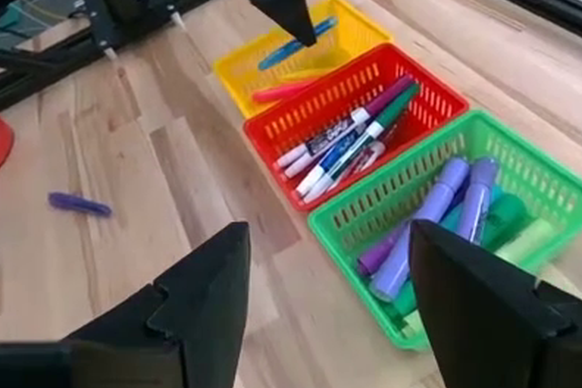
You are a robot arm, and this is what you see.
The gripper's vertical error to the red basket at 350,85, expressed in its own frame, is 0.036 m down.
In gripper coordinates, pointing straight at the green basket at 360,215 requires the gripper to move down.
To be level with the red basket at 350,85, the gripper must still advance 0.331 m.
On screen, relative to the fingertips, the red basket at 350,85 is higher.
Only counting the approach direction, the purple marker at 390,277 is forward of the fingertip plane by 0.163 m.
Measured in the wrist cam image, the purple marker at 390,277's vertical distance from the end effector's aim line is 0.124 m down.
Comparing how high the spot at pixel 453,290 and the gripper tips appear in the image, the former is lower.
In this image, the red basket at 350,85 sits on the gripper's right.
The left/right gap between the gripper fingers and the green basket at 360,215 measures 0.041 m right.
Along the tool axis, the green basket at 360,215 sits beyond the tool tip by 0.214 m.
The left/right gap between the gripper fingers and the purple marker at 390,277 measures 0.054 m right.
